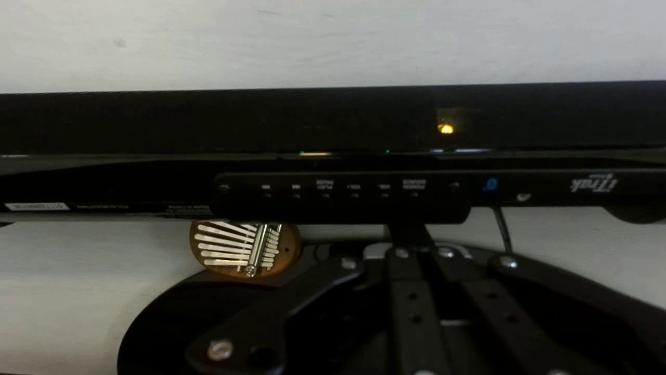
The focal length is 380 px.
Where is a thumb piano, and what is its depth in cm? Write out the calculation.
Pixel: (245, 250)
Edge pixels: (191, 247), (300, 253)
Span in the image = sqrt((300 - 191)^2 + (253 - 247)^2) = 109 px
Physical span ≈ 6.8 cm
Distance from the camera = focal length * physical span / span in the image = 380 * 6.8 / 109 = 23.7 cm
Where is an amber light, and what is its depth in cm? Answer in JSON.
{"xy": [446, 129], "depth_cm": 17.3}
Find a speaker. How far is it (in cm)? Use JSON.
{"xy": [155, 124], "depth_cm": 18.8}
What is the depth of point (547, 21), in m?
0.230
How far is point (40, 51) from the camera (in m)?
0.250
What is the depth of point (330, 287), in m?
0.108
